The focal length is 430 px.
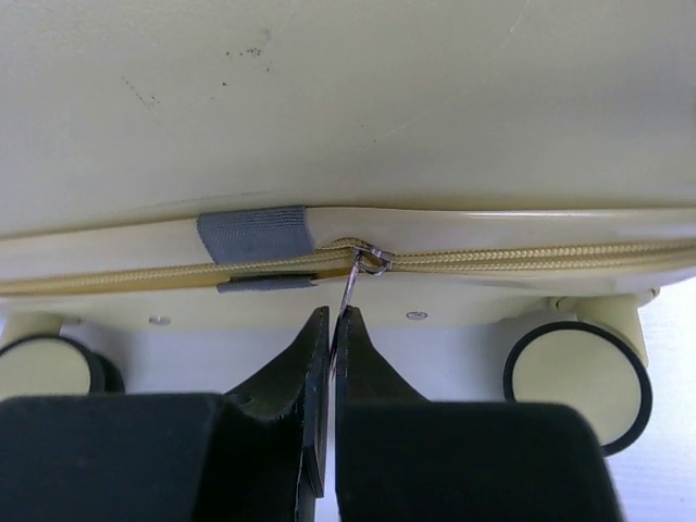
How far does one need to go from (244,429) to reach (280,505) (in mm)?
25

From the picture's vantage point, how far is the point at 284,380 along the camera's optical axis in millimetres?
87

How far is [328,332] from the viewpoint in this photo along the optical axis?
0.406ft

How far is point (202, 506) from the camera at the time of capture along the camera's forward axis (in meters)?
0.032

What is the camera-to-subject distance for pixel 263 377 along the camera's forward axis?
0.090m

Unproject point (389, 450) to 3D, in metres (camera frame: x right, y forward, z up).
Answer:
(0.003, 0.032, -0.014)

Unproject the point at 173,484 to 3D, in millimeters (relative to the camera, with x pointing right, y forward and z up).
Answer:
(-13, 31, -16)

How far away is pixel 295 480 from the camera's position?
0.062 metres

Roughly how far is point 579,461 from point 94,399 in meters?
0.038

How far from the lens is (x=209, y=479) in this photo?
33 mm

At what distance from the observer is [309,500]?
0.227 ft

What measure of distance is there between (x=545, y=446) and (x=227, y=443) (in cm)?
2.6

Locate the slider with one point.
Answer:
[372,258]

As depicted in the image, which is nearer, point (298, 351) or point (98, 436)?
point (98, 436)

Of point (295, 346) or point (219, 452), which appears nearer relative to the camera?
point (219, 452)

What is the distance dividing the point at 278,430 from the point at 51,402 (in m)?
0.020

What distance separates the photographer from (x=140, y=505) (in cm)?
3.0
